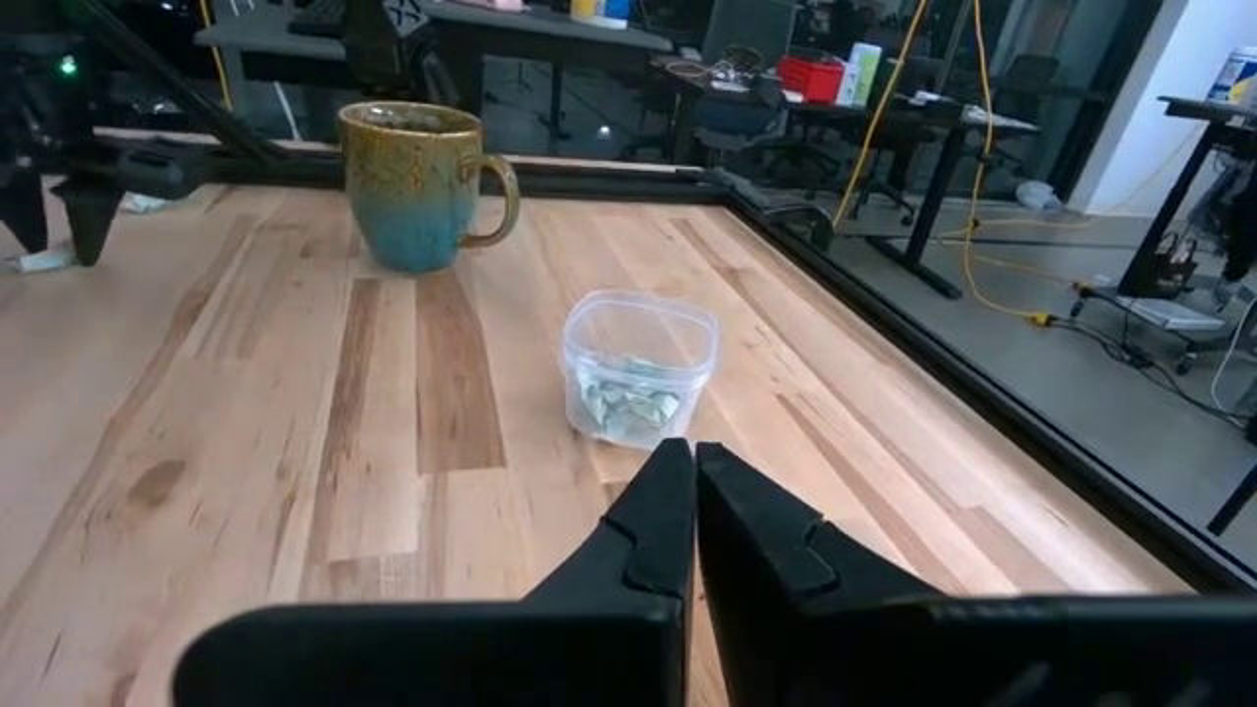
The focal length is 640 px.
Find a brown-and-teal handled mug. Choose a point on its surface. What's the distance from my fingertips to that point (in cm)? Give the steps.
Where the fingertips would meet: pixel (700, 465), depth ≈ 10.9 cm
Brown-and-teal handled mug: pixel (413, 144), depth ≈ 43.1 cm
Ahead = object depth − fingertip depth = 43.1 − 10.9 = 32.2 cm
Right of the fingertips ≈ -16.5 cm
Down from the fingertips ≈ -16.4 cm
Total distance = √(ahead² + right² + down²) = √(32.2² + (-16.5)² + (-16.4)²) = 39.7 cm
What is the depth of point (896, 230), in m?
3.649
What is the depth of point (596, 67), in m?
1.235
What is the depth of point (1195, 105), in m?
2.801
